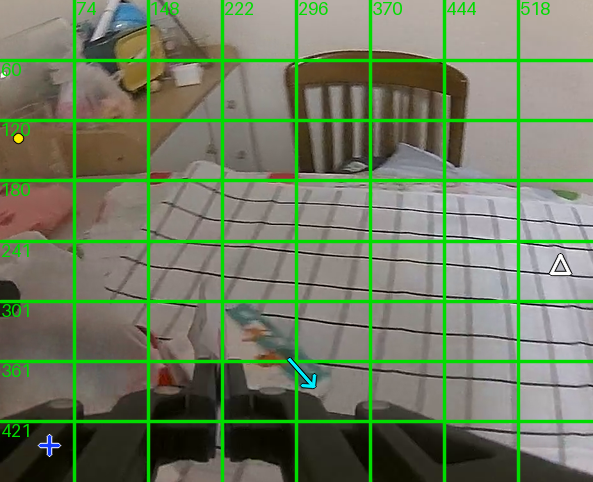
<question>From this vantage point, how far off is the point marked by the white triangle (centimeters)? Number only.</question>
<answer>45.0</answer>
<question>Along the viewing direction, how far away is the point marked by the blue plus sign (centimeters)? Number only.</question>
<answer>6.5</answer>
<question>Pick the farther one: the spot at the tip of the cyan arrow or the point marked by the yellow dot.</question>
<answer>point marked by the yellow dot</answer>
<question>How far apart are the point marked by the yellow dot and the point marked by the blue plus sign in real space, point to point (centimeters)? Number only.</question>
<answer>78.1</answer>
